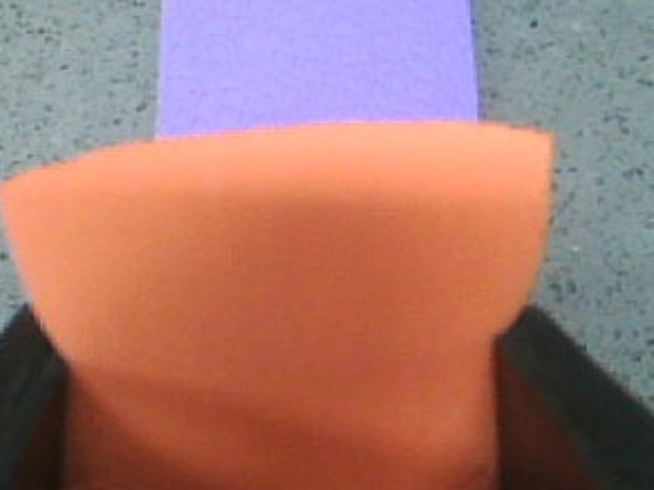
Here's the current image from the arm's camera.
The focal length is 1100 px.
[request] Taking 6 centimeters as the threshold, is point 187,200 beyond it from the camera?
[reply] yes
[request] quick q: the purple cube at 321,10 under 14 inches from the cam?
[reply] yes
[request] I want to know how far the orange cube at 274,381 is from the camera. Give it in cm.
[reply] 10.6 centimeters
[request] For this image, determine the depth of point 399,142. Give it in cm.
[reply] 10.8 centimeters
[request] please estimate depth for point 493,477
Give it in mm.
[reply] 109 millimeters
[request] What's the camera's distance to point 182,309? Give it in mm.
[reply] 106 millimeters
